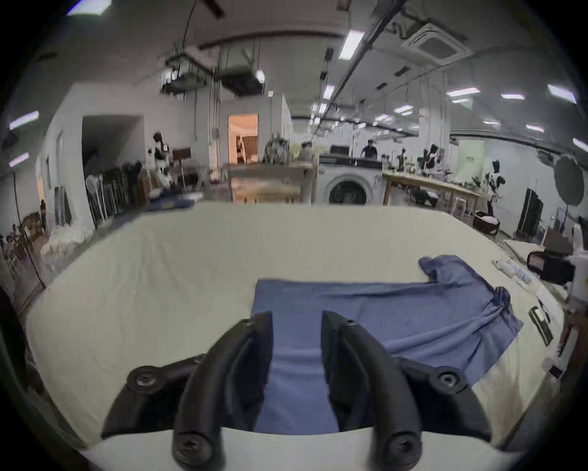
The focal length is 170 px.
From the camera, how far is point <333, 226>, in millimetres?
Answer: 675
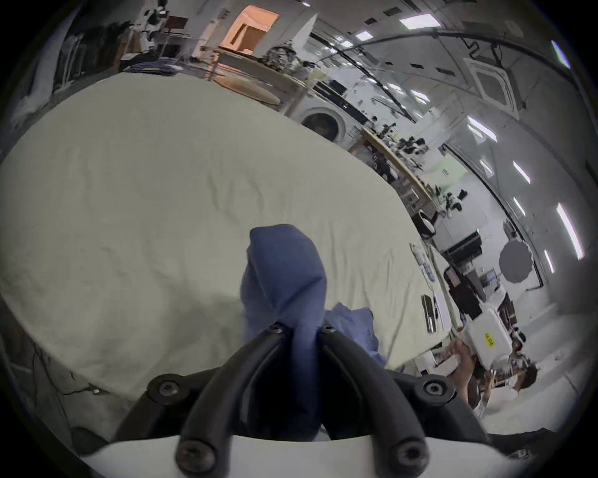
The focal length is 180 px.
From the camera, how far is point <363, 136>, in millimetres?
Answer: 1468
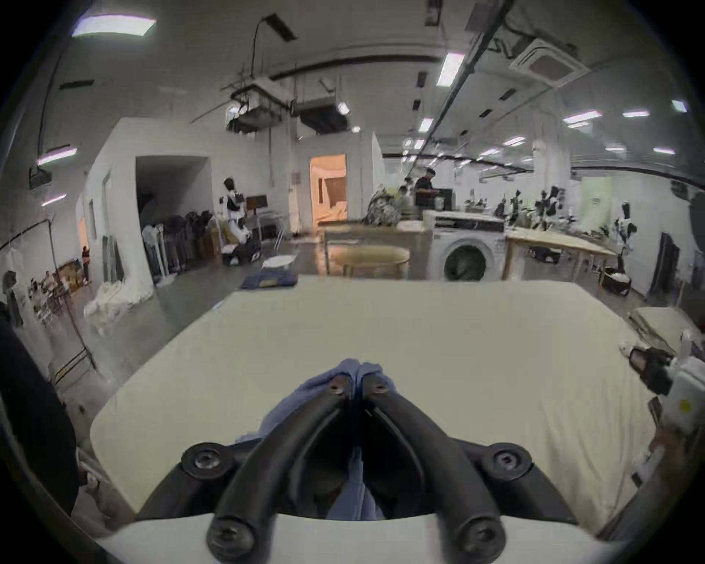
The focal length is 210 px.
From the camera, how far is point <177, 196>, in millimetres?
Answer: 3866
